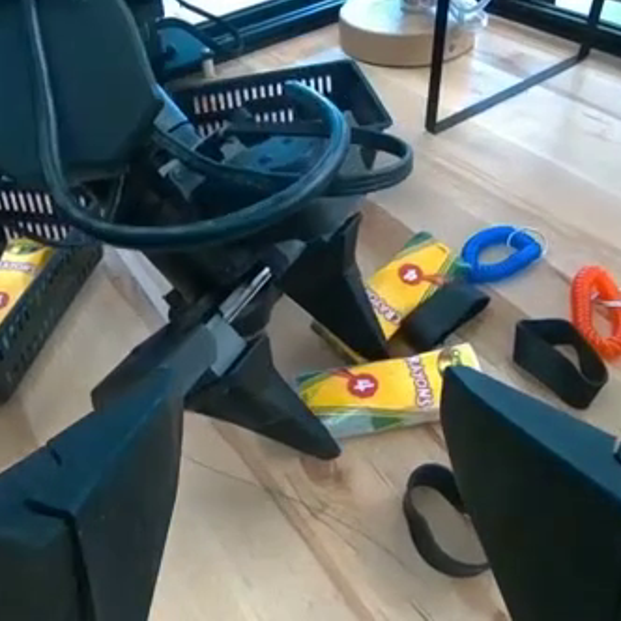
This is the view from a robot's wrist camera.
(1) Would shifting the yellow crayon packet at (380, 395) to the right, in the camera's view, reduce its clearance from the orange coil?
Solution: yes
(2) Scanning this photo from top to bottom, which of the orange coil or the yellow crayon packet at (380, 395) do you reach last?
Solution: the yellow crayon packet
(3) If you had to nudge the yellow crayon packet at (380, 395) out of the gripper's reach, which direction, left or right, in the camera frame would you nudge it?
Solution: right
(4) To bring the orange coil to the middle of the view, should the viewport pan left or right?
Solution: right
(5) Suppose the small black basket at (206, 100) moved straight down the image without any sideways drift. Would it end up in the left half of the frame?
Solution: yes
